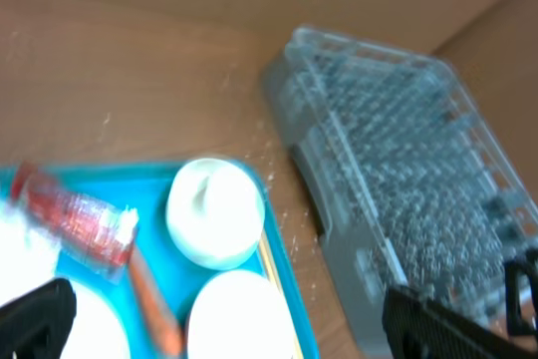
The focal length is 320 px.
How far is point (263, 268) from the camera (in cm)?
42.3
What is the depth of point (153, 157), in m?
0.425
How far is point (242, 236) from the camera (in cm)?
37.6
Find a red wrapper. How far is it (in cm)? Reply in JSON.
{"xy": [95, 227], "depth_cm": 33.9}
